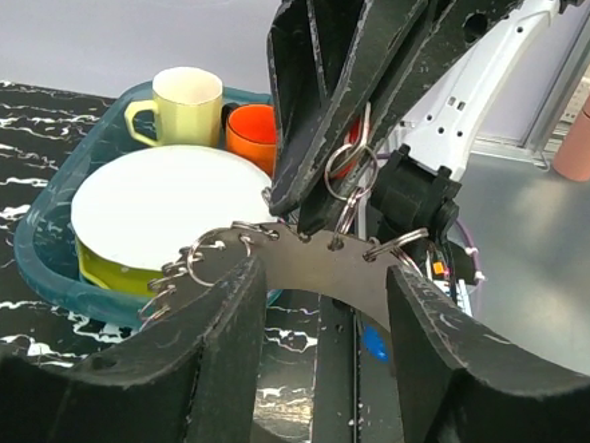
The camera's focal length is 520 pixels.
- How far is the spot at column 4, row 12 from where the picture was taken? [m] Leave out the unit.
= 0.778
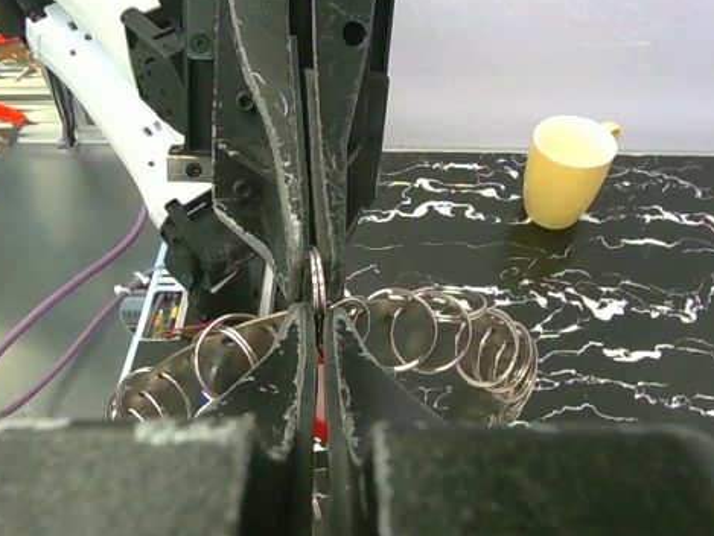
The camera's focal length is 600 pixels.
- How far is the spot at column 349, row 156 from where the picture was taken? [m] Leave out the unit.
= 0.185
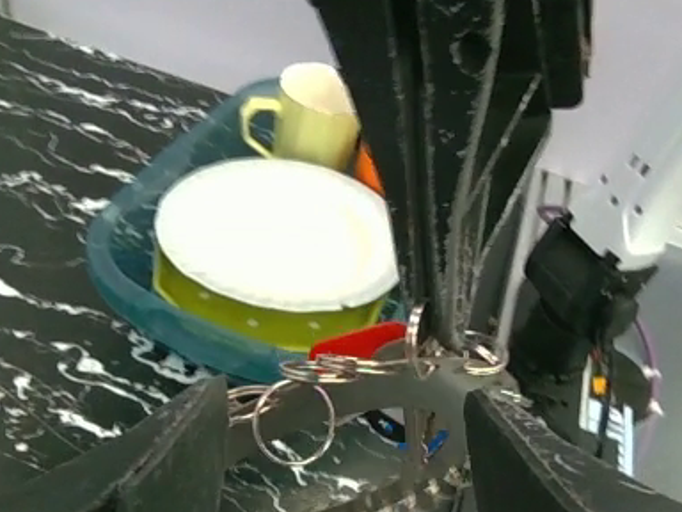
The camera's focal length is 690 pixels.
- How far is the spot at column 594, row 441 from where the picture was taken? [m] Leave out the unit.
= 0.554
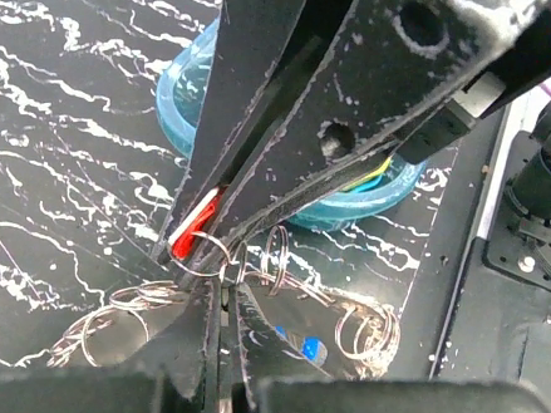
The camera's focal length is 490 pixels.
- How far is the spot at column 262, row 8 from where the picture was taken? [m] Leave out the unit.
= 0.094
